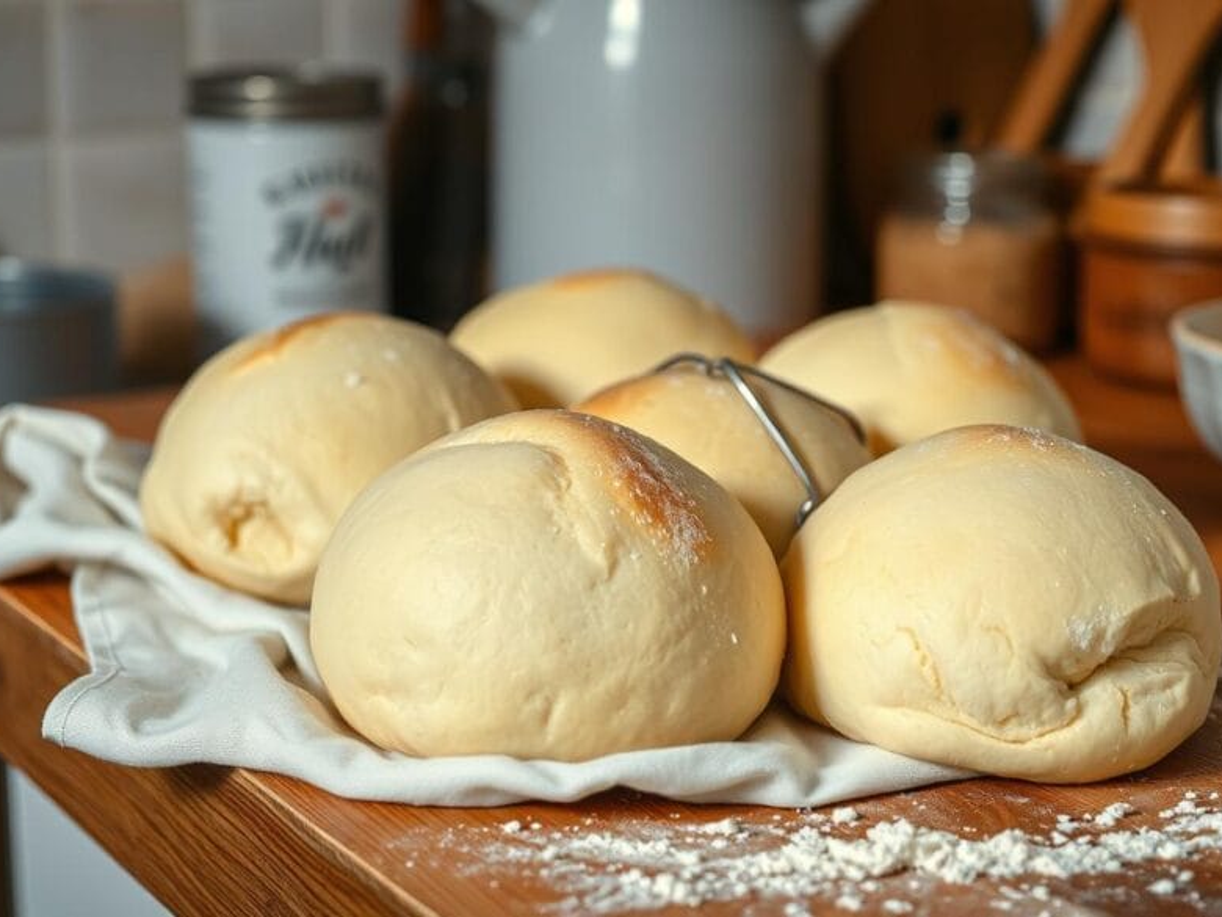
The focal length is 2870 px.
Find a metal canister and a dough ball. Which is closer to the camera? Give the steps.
Metal canister: pixel (285, 196), depth: about 120.7 cm
Dough ball: pixel (549, 598), depth: about 72.0 cm
Depths: 72.0 < 120.7
Closer: dough ball
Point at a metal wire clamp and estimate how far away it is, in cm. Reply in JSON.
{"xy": [765, 414], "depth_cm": 81.1}
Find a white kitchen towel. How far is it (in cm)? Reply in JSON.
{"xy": [268, 670], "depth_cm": 76.7}
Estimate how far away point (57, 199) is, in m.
1.321
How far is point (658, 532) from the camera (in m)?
0.731
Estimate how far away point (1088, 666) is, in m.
0.731
